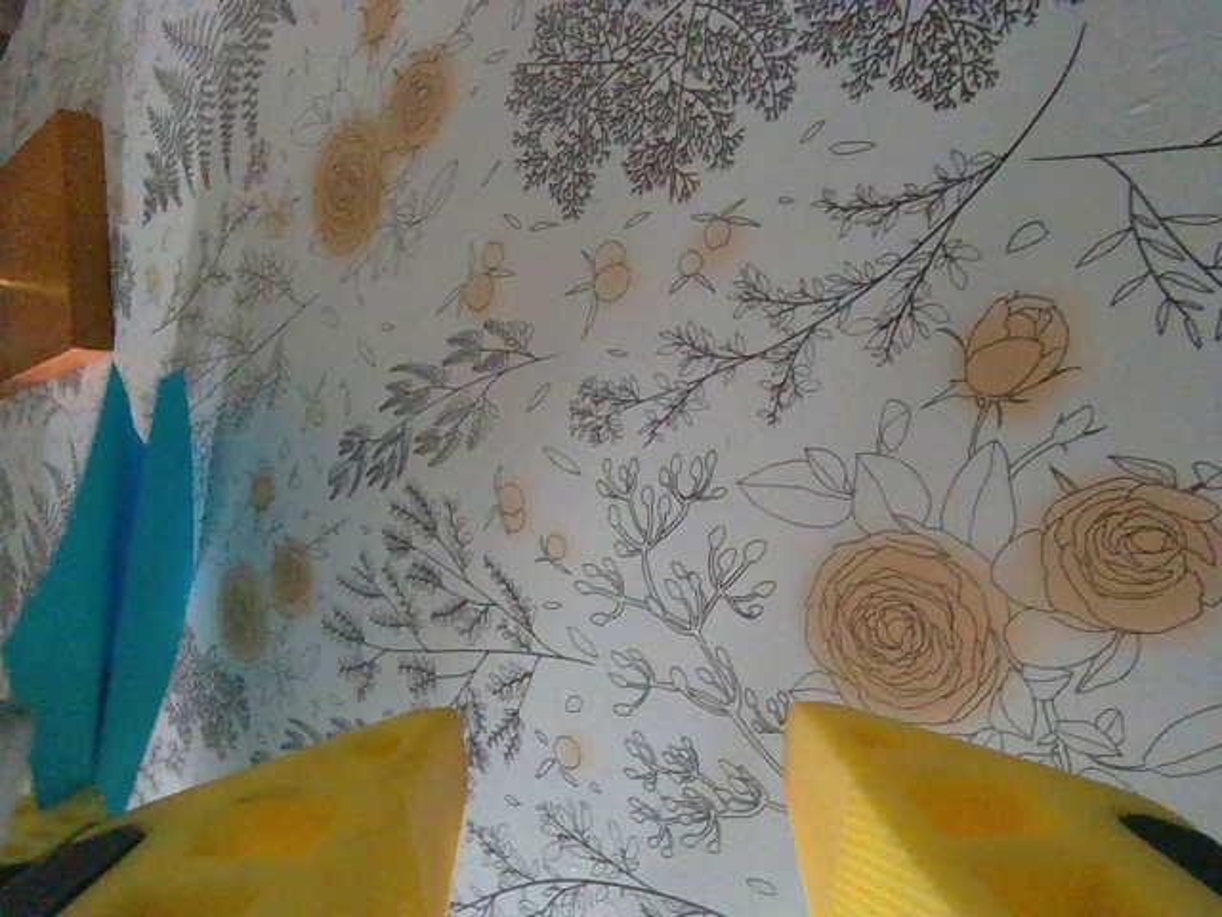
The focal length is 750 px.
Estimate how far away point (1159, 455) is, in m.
0.121
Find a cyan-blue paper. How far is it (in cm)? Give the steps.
Location: (90, 650)
Opposite edges: (40, 802), (183, 381)
Size in pixels = √((183 − 40)² + (802 − 381)²) = 445 px
Physical size ≈ 15.9 cm
Distance = focal length × physical size / size in pixels = 750 × 15.9 / 445 = 26.8 cm
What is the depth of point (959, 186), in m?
0.138
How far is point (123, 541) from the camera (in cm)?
28.4
